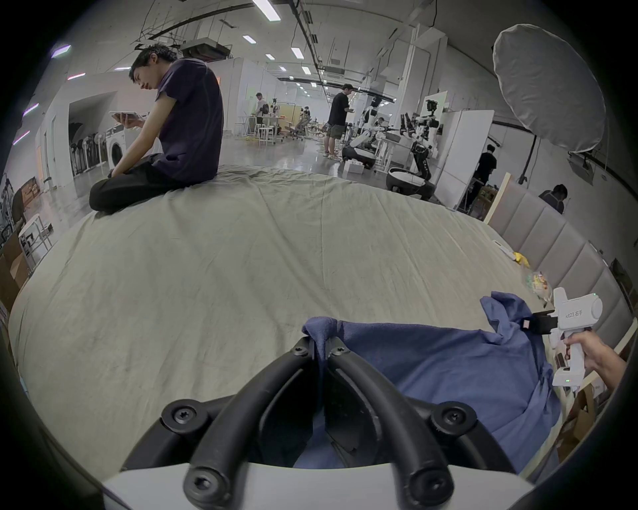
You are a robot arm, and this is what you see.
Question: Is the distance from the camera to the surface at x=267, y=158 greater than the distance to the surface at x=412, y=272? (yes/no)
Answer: yes

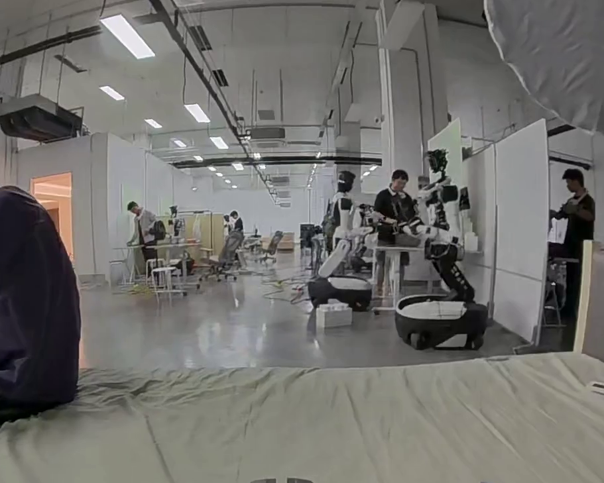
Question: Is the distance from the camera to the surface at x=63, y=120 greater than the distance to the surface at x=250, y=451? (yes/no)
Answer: yes

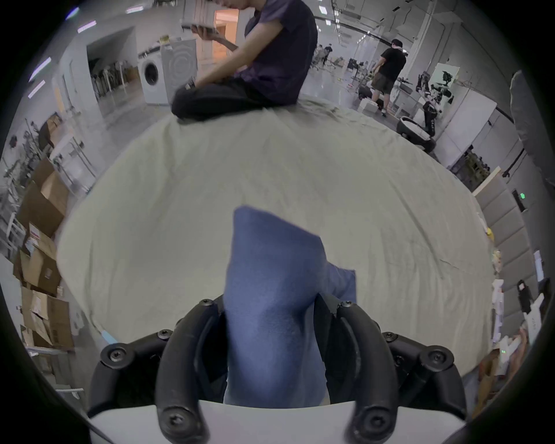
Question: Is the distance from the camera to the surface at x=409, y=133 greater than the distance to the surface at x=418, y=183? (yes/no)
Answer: yes

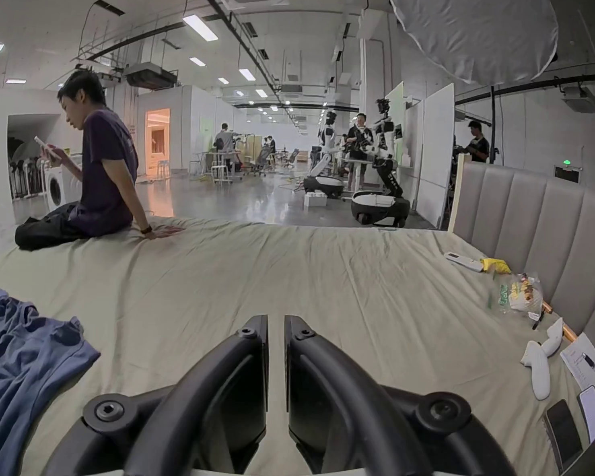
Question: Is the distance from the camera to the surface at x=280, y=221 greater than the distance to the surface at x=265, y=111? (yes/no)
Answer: no

